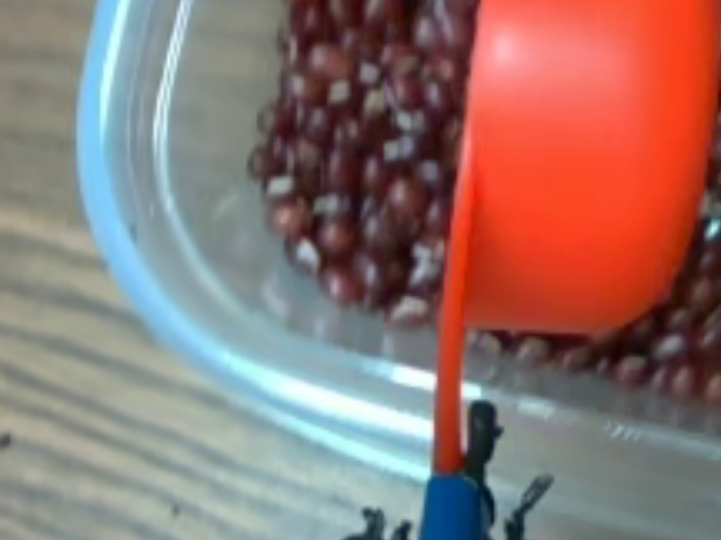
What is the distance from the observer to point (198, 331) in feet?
0.47

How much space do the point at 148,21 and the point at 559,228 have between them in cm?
6.4

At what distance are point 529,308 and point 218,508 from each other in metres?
0.10

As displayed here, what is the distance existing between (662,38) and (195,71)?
0.07m

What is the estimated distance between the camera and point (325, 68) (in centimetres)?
17.7

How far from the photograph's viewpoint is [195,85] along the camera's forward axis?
6.23 inches

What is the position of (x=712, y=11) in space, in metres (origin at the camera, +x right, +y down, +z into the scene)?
(0.043, -0.031, 0.126)

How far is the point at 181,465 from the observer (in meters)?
0.22

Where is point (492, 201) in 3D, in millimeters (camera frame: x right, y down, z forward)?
(15, -8, 123)

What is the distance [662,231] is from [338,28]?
0.242 feet

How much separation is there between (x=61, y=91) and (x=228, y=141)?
7.9 cm

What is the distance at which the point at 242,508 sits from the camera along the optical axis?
21.6 centimetres

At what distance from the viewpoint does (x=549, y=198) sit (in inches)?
4.81

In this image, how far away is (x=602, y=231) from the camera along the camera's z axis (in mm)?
124

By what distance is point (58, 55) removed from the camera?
0.23m

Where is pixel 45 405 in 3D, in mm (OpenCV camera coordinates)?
(-62, 27, 227)

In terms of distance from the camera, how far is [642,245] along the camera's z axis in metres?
0.12

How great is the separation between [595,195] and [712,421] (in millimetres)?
65
